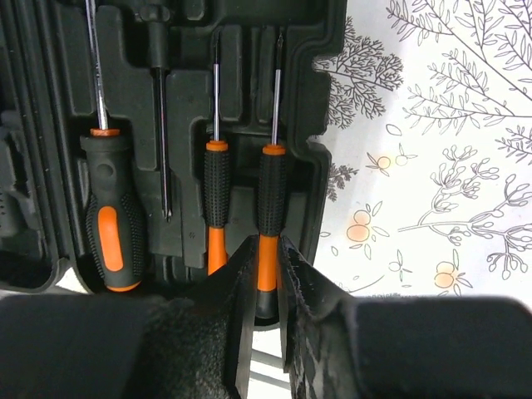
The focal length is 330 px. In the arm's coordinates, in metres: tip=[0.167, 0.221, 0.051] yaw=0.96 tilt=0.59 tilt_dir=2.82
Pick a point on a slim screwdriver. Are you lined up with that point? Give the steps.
Slim screwdriver: pixel (272, 174)
Where the gripper would land: (273, 231)
Offset right in the image ≈ -0.001 m
Offset up in the image ≈ 0.029 m
Image right, in the arm's axes = (cos(yaw), sin(yaw)) = (cos(0.96), sin(0.96)) = (0.574, 0.819)
Image up, in the arm's axes = (-sin(yaw), cos(yaw)) = (-0.819, 0.574)
Move = offset right × image right + offset up × image up = -0.001 × (0.574, 0.819) + 0.029 × (-0.819, 0.574) = (-0.024, 0.016) m
Target = tip + move = (0.167, 0.221) + (-0.024, 0.016) = (0.143, 0.237) m
Length of the move = √((-0.024)² + 0.016²) = 0.029 m
Lined up (within 0.02 m)? 0.029 ≥ 0.02, so no
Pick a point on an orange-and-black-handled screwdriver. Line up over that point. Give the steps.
Orange-and-black-handled screwdriver: pixel (217, 187)
Where the gripper would land: (273, 231)
Offset right in the image ≈ -0.029 m
Offset up in the image ≈ 0.020 m
Image right, in the arm's axes = (cos(yaw), sin(yaw)) = (cos(0.96), sin(0.96)) = (0.574, 0.819)
Image up, in the arm's axes = (-sin(yaw), cos(yaw)) = (-0.819, 0.574)
Move = offset right × image right + offset up × image up = -0.029 × (0.574, 0.819) + 0.020 × (-0.819, 0.574) = (-0.033, -0.012) m
Target = tip + move = (0.167, 0.221) + (-0.033, -0.012) = (0.134, 0.209) m
Length of the move = √((-0.033)² + (-0.012)²) = 0.035 m
Lined up before moving (within 0.02 m)? 0.035 ≥ 0.02, so no
